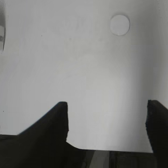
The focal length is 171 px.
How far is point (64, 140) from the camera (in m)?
0.113
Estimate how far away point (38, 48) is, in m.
0.362
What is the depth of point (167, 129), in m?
0.086
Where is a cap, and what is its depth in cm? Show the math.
Position in the image: (119, 25)
Edges: (119, 14), (119, 35)
Size in pixels = 35 − 14 = 21 px
True size ≈ 4.0 cm
Distance = focal length × true size ÷ size in pixels = 171 × 4.0 ÷ 21 = 32.6 cm
